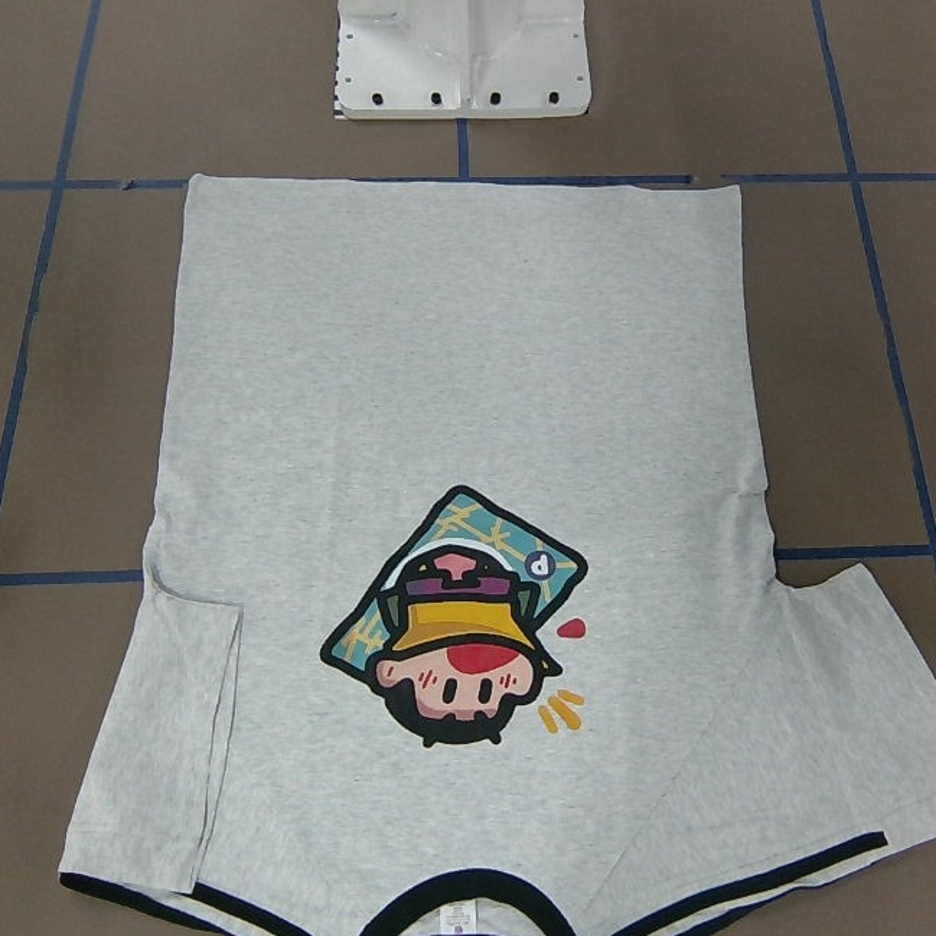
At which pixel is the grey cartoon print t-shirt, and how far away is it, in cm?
(465, 610), 81.1 cm
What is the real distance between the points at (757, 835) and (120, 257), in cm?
75.6
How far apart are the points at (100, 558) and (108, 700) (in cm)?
11.8
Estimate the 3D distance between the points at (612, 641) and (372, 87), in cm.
61.0
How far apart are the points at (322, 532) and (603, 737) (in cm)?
28.3
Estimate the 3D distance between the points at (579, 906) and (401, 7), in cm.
86.9
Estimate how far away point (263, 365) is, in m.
0.898
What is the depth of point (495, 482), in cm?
86.0
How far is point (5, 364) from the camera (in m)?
0.888
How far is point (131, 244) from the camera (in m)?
0.954
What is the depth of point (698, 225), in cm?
98.4
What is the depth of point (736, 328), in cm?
93.6
